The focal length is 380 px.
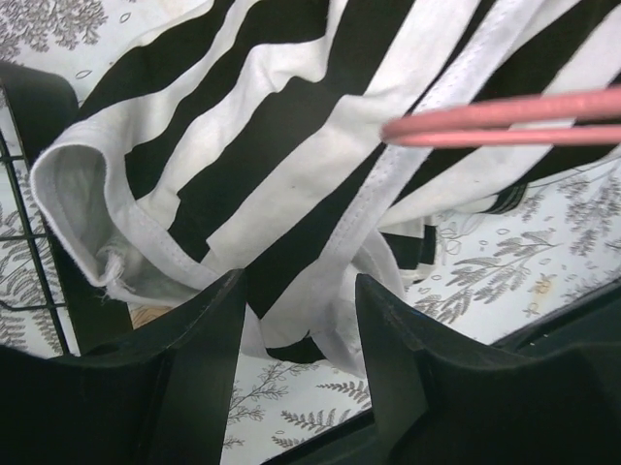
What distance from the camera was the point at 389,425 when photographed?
0.298 ft

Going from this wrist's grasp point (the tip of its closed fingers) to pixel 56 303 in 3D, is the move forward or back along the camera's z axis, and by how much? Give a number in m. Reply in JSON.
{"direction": "forward", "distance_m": 0.040}

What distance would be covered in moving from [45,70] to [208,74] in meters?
0.090

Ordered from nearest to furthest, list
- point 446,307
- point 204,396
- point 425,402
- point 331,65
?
point 425,402
point 204,396
point 331,65
point 446,307

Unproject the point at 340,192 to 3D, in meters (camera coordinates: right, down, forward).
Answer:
(0.012, -0.014, 0.121)

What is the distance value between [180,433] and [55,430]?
0.117ft

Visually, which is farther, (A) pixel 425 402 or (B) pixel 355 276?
(B) pixel 355 276

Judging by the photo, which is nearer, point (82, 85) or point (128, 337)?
point (128, 337)

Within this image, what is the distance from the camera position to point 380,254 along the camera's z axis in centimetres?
15.2

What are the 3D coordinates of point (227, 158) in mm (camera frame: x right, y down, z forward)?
(-26, -27, 132)

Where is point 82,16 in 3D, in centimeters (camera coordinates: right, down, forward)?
(-10.1, -10.1, 17.2)

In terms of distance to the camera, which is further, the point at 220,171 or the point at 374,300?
the point at 220,171

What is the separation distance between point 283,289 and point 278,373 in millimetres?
116

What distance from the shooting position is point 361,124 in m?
0.117

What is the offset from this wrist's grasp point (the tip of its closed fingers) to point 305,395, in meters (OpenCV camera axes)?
(0.003, 0.083, 0.089)

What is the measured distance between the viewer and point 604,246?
23.5 centimetres

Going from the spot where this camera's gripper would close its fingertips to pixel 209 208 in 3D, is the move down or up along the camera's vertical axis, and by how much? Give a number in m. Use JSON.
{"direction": "up", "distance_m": 0.028}

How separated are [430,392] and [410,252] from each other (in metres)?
0.116

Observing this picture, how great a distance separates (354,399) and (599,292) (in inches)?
6.82

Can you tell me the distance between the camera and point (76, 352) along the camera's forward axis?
19.9 cm

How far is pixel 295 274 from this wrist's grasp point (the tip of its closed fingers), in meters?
0.017

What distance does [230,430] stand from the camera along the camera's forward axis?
240 millimetres

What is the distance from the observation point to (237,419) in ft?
0.781

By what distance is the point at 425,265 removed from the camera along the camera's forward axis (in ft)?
0.578

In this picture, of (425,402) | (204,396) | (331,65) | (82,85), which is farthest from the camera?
(82,85)

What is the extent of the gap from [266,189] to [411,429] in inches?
3.21

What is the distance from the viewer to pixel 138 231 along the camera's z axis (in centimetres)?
14.1
